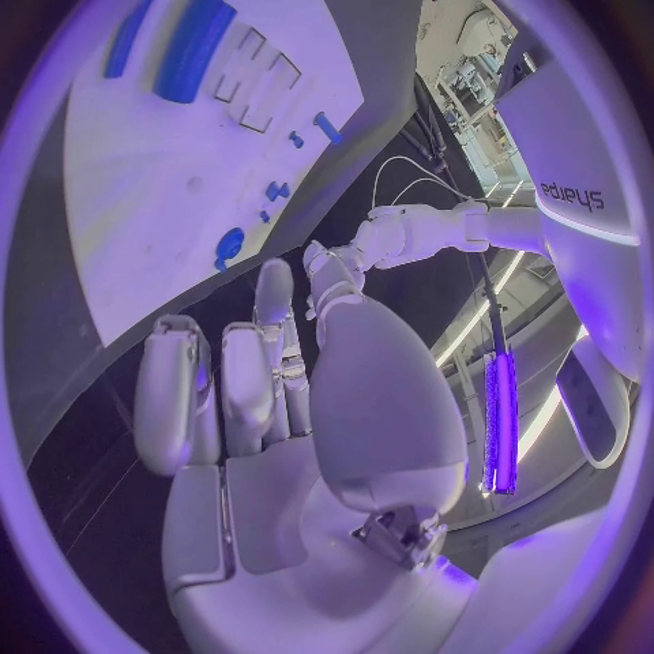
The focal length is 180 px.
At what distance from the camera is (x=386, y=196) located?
664mm

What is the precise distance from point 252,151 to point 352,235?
660mm

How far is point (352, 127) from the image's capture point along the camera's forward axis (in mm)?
299

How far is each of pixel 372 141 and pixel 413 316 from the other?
0.845 meters

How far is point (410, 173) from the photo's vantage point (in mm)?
593

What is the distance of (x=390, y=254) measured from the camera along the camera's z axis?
1.137 feet

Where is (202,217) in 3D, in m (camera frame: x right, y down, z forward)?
(-0.158, -0.118, 0.202)

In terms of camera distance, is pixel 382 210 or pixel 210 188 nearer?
pixel 210 188

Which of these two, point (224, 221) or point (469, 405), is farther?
point (469, 405)

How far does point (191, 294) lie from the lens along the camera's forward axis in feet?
1.092

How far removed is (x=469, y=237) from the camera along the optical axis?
37.3cm

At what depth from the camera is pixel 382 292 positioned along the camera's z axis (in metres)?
1.011

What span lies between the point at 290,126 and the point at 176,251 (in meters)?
0.208

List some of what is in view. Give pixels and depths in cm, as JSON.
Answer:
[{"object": "gear", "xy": [229, 247], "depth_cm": 29.6}]

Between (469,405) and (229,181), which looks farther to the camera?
(469,405)

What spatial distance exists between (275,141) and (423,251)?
1.113 feet

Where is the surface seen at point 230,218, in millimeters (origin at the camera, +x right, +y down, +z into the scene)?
(-146, -142, 263)

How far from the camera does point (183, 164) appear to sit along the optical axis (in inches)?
4.75
